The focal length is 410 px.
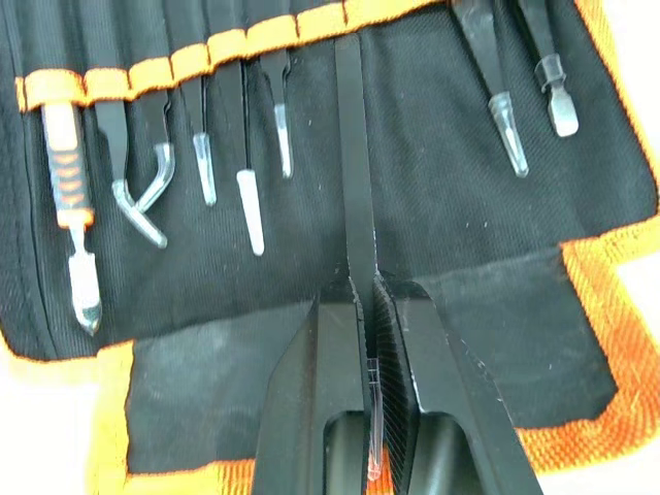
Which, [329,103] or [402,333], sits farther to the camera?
[329,103]

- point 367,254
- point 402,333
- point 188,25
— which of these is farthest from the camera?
point 188,25

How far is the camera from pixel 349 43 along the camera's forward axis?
13.0cm

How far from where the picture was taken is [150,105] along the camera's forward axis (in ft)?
0.45

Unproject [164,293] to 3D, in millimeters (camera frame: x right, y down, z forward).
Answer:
(-53, 15, 129)

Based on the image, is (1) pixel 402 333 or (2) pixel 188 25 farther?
(2) pixel 188 25

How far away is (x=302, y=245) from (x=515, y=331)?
0.07 meters

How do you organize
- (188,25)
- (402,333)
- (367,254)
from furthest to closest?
(188,25)
(367,254)
(402,333)

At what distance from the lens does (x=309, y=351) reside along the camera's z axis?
0.07 m

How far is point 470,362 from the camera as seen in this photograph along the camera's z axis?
0.212ft

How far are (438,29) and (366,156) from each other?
1.98 inches

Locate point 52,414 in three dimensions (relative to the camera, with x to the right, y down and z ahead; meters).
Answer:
(-0.087, 0.053, 0.125)

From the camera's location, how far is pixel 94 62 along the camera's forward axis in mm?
137

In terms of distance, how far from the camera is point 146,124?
13.7cm

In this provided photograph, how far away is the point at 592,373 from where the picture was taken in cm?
10.5

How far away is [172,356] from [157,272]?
2.7cm

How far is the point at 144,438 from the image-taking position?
0.12 metres

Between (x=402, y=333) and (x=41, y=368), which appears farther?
(x=41, y=368)

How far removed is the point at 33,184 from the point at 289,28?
97 mm

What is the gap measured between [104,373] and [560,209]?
0.479ft

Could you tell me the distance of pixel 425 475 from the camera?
6.3 centimetres

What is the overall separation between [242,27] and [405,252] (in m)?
0.09

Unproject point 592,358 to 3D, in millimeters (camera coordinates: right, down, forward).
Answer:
(69, 30, 106)
